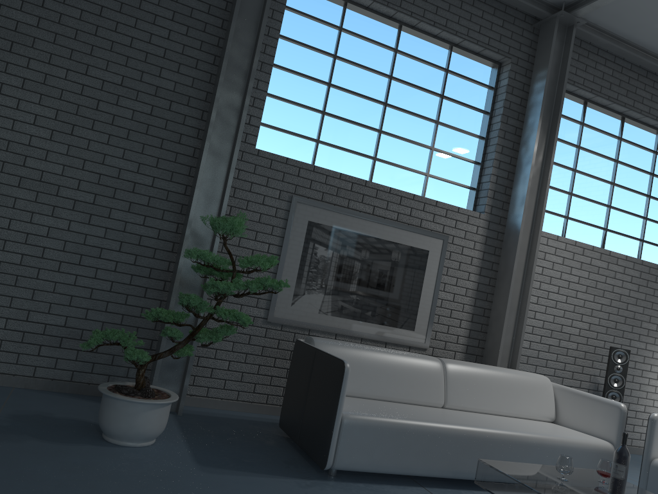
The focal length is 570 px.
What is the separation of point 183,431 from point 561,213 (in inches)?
168

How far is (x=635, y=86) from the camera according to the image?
19.5 ft

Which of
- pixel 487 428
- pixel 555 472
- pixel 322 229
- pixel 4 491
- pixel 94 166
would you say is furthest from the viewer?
pixel 322 229

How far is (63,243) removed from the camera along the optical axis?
3.90 meters

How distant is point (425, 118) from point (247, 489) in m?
3.60

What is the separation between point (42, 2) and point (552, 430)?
4564mm

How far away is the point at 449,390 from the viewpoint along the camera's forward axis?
13.6 feet

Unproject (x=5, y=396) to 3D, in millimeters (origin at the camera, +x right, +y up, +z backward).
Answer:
(-2003, -925, -3527)

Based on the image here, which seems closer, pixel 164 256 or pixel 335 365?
pixel 335 365

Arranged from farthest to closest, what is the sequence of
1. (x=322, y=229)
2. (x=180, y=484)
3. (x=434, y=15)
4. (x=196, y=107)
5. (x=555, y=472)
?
(x=434, y=15) → (x=322, y=229) → (x=196, y=107) → (x=555, y=472) → (x=180, y=484)

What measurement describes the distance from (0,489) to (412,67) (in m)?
4.39

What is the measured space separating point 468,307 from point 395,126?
1759mm

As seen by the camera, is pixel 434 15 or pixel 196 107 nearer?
pixel 196 107

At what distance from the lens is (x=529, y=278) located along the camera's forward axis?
507 centimetres

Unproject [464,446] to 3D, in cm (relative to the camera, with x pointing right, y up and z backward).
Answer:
(83, -121, -347)

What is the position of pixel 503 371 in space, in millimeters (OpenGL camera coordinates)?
(1355, -965, -4425)

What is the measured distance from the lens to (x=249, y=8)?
13.7 ft

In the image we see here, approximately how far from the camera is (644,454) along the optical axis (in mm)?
3775

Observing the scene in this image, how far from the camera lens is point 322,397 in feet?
11.0

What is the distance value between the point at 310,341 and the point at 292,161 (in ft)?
4.87

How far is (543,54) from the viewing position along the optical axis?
5.21 meters

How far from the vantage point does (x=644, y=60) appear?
566 cm

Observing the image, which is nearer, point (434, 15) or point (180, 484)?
point (180, 484)
